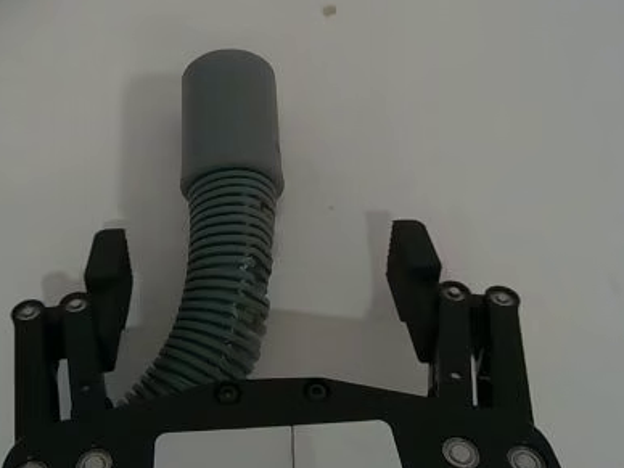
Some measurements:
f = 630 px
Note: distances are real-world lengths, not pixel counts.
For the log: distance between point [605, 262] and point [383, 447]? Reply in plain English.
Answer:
The straight-line distance between point [605, 262] and point [383, 447] is 12.9 cm.
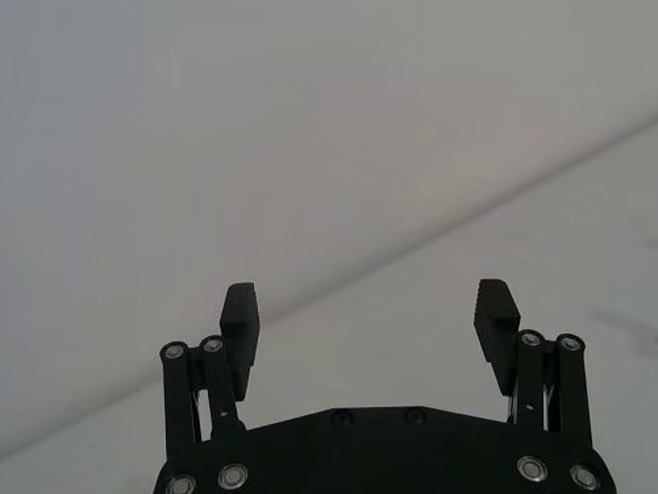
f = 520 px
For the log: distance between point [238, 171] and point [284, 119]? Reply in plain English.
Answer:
The straight-line distance between point [238, 171] and point [284, 119] is 4.7 cm.
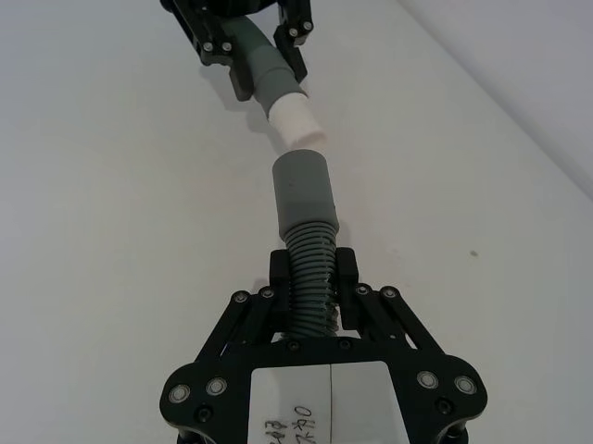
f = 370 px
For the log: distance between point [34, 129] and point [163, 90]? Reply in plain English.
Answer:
The straight-line distance between point [34, 129] and point [163, 90] is 10.4 cm.
